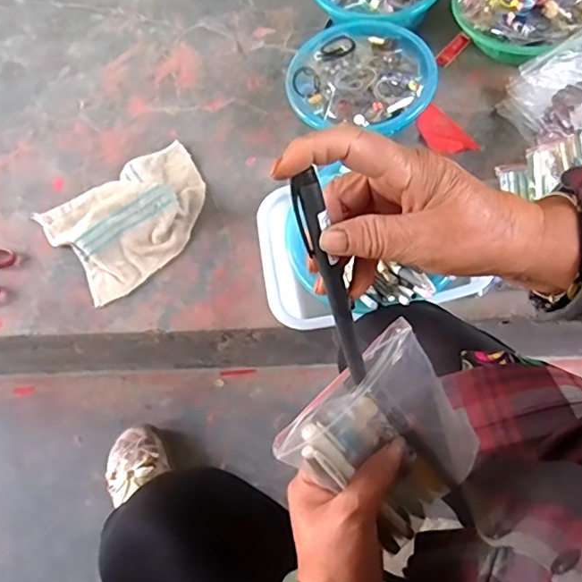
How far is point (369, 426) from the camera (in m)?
0.367
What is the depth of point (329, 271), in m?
0.298
